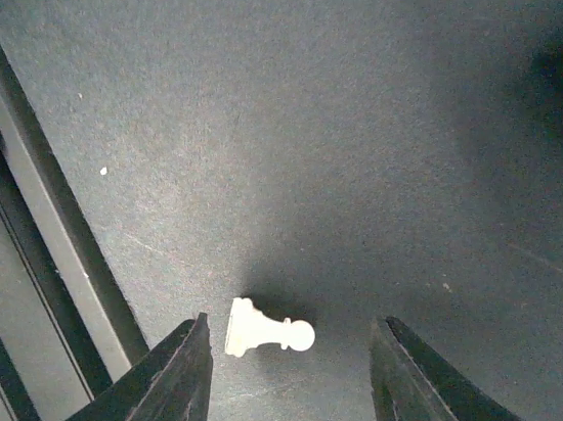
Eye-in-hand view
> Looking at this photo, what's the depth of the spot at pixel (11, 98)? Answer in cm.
12.0 centimetres
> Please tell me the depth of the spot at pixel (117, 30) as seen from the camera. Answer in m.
0.114 metres
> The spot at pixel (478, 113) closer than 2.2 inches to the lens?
no
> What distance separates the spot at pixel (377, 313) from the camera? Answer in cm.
11.4 centimetres
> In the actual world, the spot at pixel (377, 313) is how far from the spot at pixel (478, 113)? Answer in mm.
60 millimetres
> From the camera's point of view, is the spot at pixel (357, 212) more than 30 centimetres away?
no
